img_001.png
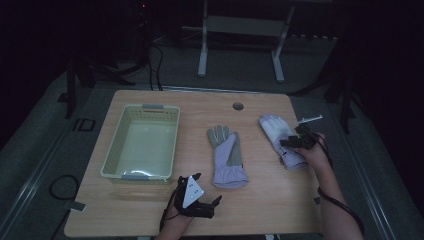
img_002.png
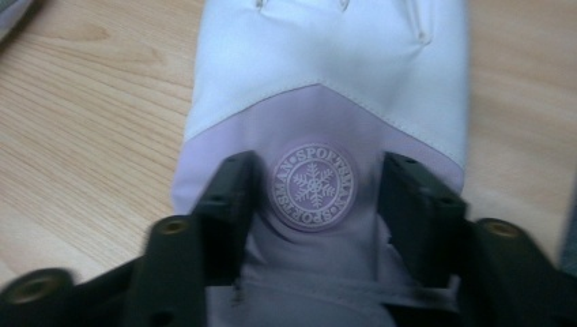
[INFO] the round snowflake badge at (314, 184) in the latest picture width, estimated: 2.6 cm
